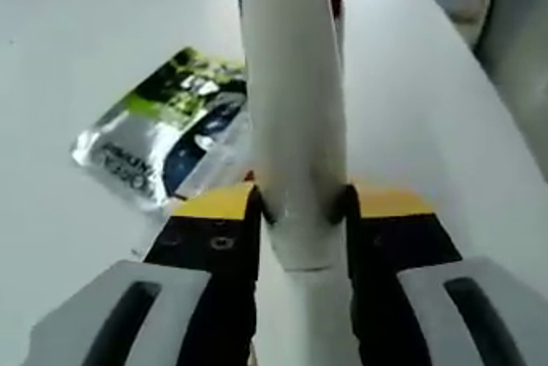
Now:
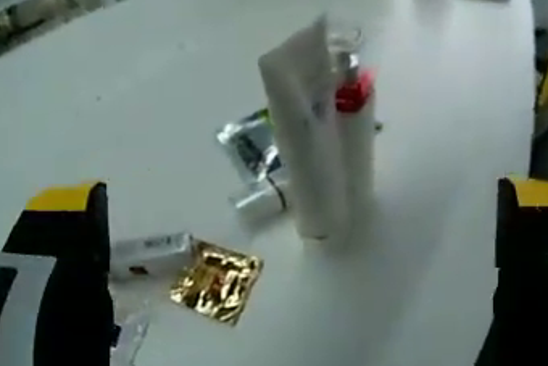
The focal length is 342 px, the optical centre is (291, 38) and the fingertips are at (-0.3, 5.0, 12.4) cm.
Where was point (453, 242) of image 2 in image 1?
[456, 154]
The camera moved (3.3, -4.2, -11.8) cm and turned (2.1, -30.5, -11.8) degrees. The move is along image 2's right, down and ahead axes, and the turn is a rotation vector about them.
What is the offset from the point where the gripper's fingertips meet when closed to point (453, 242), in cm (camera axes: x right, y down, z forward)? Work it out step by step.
In image 1: (456, 154)
Lens distortion: significant, but it mostly cancels in the depth
With the camera's turn undone = (456, 154) rotated by (-2.1, 30.5, 11.8) degrees = (750, 318)
Shift in x = 750 - 453 = 297 px
Pixels from centre = 750 - 291 = 459 px
Depth = (focal length * move right - pixels from centre * move ahead) / shift = (342 * 3.3 - 459 * (-11.8)) / 297 = (1128.6 - (-5416.2)) / 297 = 6544.8 / 297 = 22.0 cm
Right of the camera ~ 13.2 cm
Down from the camera ~ 16.7 cm
From the fingertips = (right, down, depth) - fingertips = (13.2, 16.7, 22.0) - (-0.3, 5.0, 12.4) = (13.5, 11.7, 9.6) cm
Between the fingers? no
